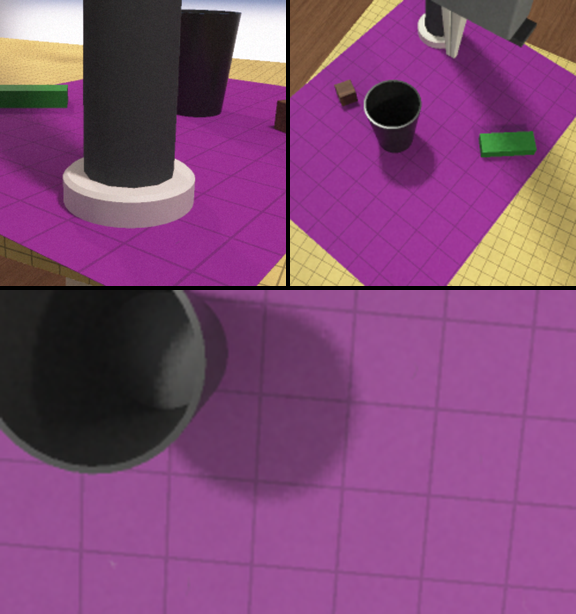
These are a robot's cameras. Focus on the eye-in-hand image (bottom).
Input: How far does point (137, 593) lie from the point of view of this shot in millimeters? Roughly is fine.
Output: 516mm
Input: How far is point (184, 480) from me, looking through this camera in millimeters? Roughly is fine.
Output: 504mm
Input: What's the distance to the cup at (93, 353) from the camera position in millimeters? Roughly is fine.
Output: 484mm
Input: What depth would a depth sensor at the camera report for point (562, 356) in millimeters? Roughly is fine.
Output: 470mm
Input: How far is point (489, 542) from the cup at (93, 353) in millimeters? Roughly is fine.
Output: 221mm
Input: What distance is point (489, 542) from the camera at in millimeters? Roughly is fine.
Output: 487mm
